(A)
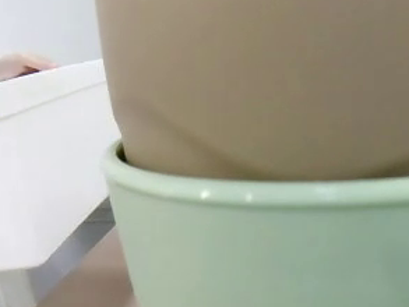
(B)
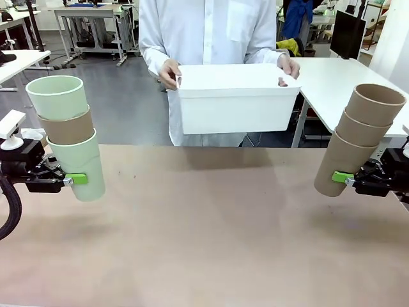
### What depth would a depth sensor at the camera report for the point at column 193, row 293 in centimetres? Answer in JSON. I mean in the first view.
{"answer_cm": 6.8}

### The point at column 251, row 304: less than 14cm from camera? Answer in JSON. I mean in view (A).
{"answer": true}

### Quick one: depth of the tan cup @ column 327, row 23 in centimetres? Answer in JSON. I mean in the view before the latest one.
{"answer_cm": 5.4}

